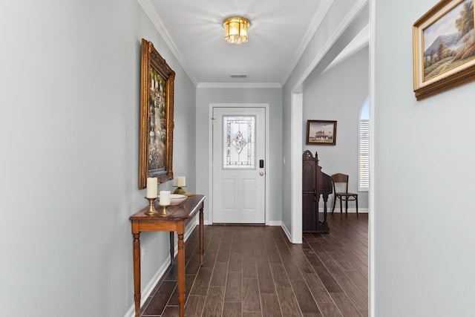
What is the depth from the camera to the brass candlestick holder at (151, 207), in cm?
222.1
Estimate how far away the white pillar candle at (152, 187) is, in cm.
218.2
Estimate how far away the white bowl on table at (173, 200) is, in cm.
283.6
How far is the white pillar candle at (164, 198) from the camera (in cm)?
223.8
